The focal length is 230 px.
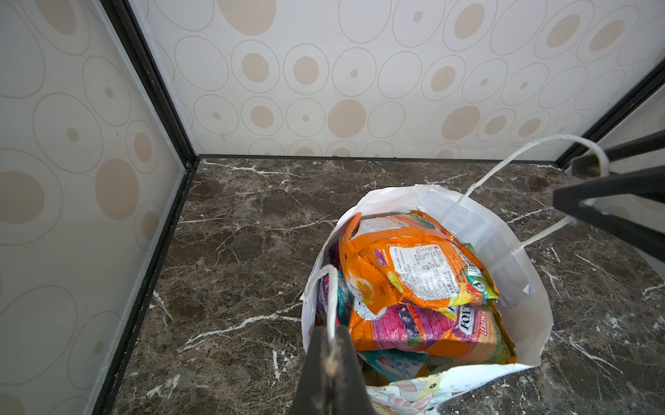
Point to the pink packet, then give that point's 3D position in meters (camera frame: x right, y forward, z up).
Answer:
[414,327], at (0.074, 0.202, -0.098)

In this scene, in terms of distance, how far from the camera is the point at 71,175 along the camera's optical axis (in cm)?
33.8

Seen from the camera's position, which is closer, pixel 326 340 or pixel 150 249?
pixel 326 340

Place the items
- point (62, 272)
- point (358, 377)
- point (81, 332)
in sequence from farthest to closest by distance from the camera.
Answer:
1. point (81, 332)
2. point (62, 272)
3. point (358, 377)

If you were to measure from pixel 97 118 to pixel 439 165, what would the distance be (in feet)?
2.58

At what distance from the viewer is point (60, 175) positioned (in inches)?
12.67

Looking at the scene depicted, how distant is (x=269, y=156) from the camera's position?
67.0cm

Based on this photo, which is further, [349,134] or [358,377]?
[349,134]

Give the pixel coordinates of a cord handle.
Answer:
[333, 287]

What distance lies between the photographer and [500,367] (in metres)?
0.16

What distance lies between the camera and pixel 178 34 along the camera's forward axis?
0.46 m

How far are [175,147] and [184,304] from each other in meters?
0.39

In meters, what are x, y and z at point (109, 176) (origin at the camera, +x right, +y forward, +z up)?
(-0.386, 0.404, 0.050)

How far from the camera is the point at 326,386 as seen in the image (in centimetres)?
7.0

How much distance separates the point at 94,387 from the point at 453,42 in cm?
90.6

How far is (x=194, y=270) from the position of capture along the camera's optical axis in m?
0.45

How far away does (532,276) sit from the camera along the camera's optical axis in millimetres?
223

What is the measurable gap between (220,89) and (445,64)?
0.53 m

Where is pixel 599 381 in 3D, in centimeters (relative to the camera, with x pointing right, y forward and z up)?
(47.0, 40.3, -28.4)
